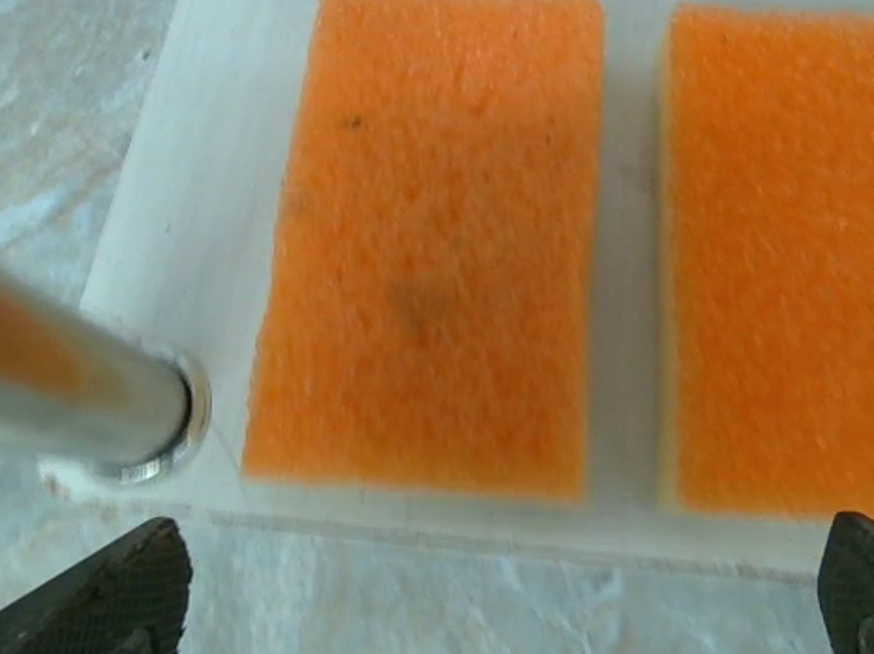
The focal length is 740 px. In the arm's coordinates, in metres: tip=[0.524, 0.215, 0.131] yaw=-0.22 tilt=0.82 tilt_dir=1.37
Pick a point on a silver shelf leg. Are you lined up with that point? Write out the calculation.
Silver shelf leg: at (14, 381)
Going straight down, the gripper lands at: (509, 561)
Offset right in the image: about -0.074 m
Offset up in the image: about 0.024 m
Image right, in the arm's axes = (cos(yaw), sin(yaw)) = (cos(-0.22), sin(-0.22)) = (0.976, -0.218)
Image up, in the arm's axes = (-sin(yaw), cos(yaw)) = (0.218, 0.976)
Move = offset right * image right + offset up * image up = -0.074 * (0.976, -0.218) + 0.024 * (0.218, 0.976) = (-0.067, 0.040) m
Target = tip + move = (0.524, 0.215) + (-0.067, 0.040) = (0.457, 0.255) m
Distance to move = sqrt((-0.067)^2 + 0.040^2) = 0.078 m
Lined up (within 0.02 m)? 0.078 >= 0.02, so no
